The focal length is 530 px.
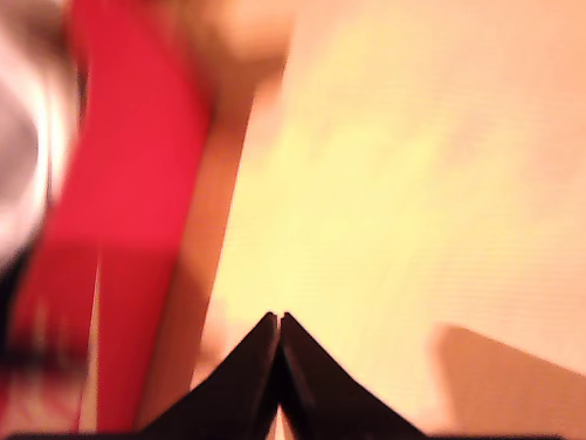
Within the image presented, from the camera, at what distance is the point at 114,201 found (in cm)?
21.4

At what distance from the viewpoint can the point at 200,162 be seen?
28.8cm

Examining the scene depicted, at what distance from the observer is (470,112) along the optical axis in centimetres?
24.5

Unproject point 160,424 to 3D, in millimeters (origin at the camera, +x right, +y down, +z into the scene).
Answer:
(-20, 31, 81)

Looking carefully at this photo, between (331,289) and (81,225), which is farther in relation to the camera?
(331,289)

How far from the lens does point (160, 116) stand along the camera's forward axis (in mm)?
244

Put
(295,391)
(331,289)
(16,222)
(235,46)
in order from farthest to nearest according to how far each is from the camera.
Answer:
(235,46)
(331,289)
(16,222)
(295,391)

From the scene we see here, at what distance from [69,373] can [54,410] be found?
0.013 metres

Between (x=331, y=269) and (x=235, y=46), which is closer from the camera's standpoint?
(x=331, y=269)

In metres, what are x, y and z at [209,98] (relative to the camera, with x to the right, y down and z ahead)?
(-0.048, -0.070, 0.306)

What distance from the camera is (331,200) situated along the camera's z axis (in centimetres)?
25.2

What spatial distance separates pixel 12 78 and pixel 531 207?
203 millimetres

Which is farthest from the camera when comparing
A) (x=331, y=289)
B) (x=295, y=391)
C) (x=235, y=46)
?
(x=235, y=46)

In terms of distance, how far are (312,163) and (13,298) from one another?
0.488ft

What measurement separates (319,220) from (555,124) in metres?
0.107

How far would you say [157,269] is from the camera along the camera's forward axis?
9.91 inches

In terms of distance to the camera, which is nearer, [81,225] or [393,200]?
[81,225]

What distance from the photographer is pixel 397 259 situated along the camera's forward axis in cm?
22.8

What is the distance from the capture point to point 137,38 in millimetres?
222

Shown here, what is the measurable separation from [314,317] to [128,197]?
95mm

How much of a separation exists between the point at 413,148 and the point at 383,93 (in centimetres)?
3.8

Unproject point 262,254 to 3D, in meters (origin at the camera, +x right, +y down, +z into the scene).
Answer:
(-0.015, 0.016, 0.253)

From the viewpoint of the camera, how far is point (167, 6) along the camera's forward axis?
0.367m
